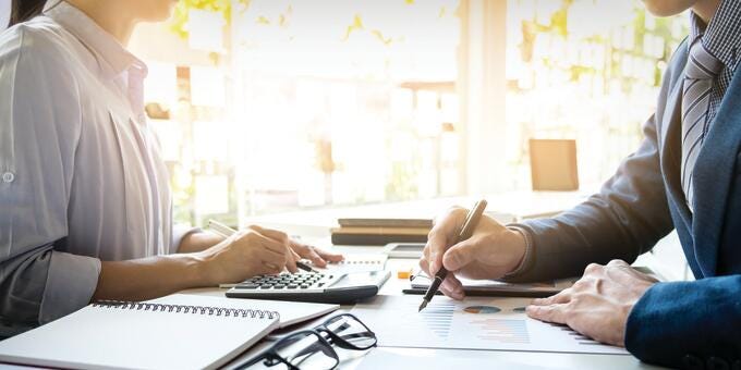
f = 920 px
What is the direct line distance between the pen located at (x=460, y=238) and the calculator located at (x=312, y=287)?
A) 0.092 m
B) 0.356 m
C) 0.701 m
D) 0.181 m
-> D
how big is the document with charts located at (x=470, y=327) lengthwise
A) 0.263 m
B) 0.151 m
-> A
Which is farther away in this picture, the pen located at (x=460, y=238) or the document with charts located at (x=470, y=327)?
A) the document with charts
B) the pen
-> B
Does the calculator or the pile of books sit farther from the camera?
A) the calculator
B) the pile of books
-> B
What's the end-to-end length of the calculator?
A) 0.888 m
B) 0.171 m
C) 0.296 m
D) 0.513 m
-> B
